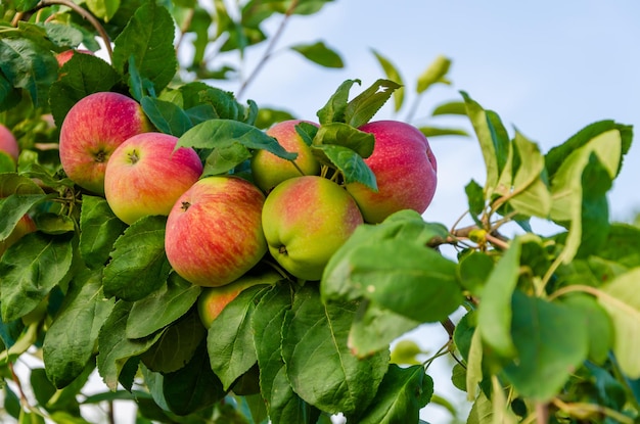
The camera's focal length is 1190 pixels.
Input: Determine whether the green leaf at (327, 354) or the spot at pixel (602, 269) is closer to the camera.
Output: The spot at pixel (602, 269)
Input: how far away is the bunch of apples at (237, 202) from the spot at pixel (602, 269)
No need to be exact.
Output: About 26 cm
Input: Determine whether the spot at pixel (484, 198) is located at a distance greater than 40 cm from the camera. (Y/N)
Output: Y
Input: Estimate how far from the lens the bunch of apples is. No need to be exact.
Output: About 77 cm
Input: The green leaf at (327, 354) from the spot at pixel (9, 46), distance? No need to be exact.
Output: About 40 cm
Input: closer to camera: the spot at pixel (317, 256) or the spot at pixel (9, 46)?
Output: The spot at pixel (317, 256)
